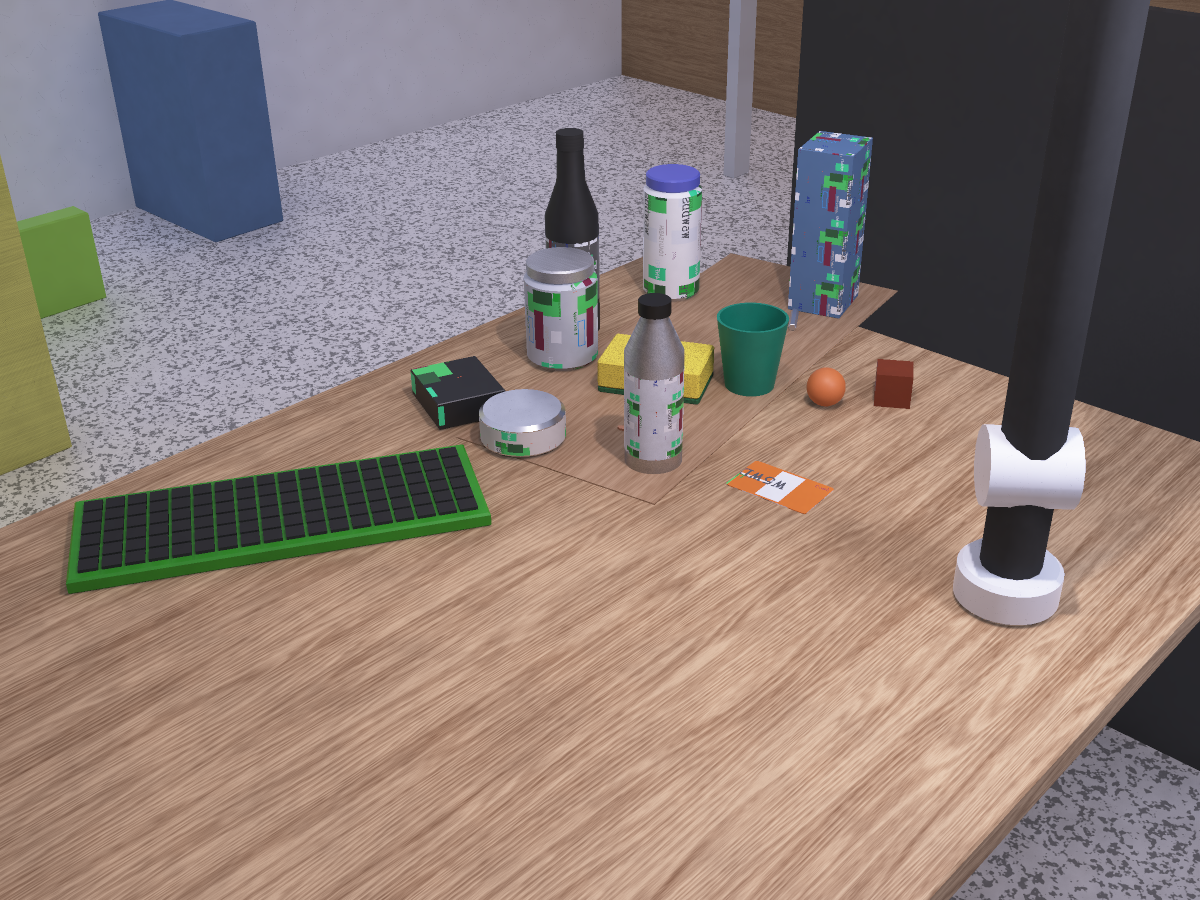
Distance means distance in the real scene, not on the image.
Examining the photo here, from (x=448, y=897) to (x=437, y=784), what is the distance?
0.324ft

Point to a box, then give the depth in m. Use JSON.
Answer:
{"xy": [829, 223], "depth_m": 1.500}

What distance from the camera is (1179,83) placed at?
150.7 centimetres

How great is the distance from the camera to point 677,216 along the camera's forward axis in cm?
153.9

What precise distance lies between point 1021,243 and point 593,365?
0.639 m

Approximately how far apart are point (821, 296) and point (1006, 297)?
0.358 meters

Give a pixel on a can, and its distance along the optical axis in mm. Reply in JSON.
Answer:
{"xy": [522, 423], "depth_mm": 1271}

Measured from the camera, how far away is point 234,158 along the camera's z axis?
3545 millimetres

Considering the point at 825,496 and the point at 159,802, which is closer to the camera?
the point at 159,802

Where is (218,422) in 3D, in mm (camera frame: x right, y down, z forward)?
(-784, -57, 2726)

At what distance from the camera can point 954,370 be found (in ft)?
4.711

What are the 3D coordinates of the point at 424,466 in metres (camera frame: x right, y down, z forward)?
(-0.164, 0.015, 1.241)

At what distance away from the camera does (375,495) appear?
1.198m

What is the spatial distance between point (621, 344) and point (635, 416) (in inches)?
7.93

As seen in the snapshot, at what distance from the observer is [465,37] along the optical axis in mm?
4464

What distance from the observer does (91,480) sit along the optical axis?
2.534 meters

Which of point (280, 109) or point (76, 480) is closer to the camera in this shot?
point (76, 480)

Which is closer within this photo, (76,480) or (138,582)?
(138,582)

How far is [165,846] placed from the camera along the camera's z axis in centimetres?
86.3
